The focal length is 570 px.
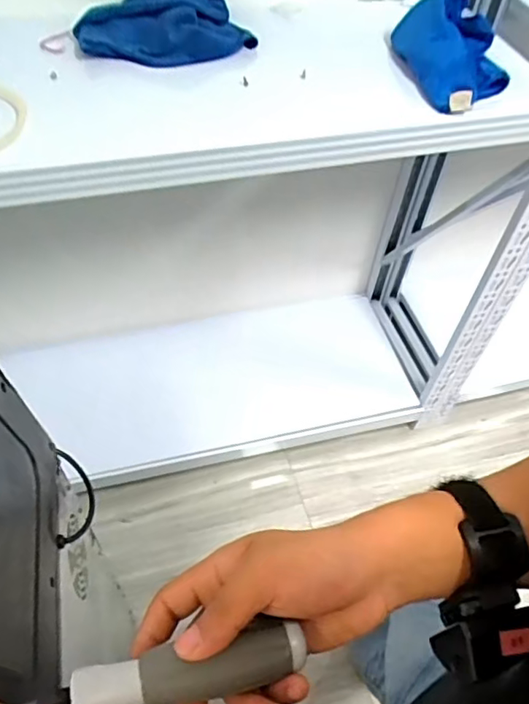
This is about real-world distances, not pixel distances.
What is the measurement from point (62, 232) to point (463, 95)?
82.7cm

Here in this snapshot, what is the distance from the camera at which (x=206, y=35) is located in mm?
856

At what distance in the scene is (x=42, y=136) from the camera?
1.02 meters

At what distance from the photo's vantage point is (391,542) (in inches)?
11.40

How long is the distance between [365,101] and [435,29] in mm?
320

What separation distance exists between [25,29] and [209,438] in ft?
3.73

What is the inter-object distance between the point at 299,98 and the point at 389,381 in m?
0.83

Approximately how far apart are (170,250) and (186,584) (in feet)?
3.67

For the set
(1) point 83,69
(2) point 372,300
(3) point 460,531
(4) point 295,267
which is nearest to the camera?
(3) point 460,531

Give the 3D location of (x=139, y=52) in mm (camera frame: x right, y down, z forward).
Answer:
(-178, -427, 829)

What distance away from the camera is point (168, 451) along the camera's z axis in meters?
1.67

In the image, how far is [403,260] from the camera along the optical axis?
154.5cm

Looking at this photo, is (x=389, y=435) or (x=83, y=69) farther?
(x=389, y=435)

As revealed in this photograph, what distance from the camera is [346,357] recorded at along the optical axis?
1.65 metres

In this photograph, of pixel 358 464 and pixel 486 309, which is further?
pixel 358 464

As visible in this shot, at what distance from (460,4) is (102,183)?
611 millimetres

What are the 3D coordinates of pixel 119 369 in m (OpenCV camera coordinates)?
(-0.392, 0.050, 1.527)

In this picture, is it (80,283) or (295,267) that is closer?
(80,283)

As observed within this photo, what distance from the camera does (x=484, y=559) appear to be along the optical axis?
0.997ft

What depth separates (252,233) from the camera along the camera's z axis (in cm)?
135.7

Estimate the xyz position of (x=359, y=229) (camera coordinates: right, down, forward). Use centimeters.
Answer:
(23.6, -30.5, 142.9)

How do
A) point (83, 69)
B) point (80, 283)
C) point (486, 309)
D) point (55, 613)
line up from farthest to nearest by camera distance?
point (80, 283)
point (486, 309)
point (83, 69)
point (55, 613)

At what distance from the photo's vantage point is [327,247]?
57.90 inches
